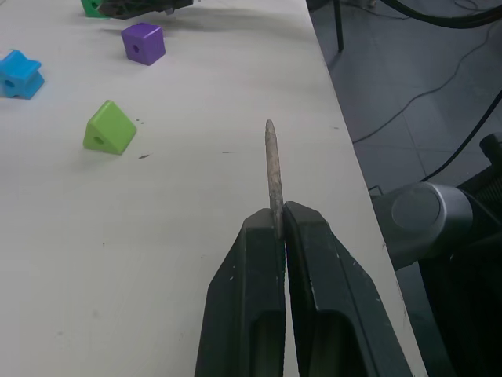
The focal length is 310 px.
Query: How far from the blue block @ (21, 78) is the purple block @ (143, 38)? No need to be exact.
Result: Approximately 111 millimetres
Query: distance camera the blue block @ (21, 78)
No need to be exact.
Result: Approximately 258 millimetres
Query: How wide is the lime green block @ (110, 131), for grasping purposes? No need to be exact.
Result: Approximately 31 millimetres
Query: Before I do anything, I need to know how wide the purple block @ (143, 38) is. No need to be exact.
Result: Approximately 39 millimetres
